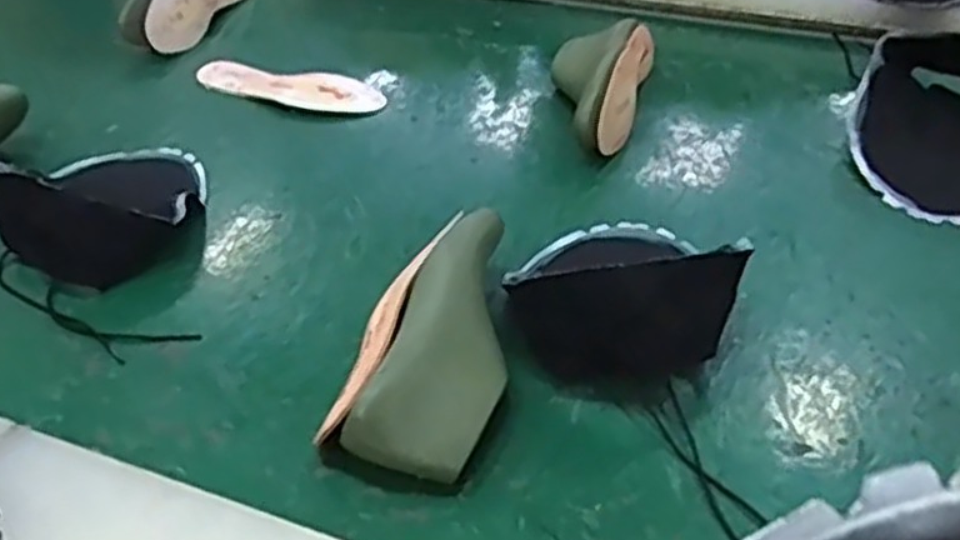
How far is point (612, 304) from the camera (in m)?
0.668
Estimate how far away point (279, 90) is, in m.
1.033
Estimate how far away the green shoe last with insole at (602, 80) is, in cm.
97.0
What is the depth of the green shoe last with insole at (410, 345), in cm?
66.8
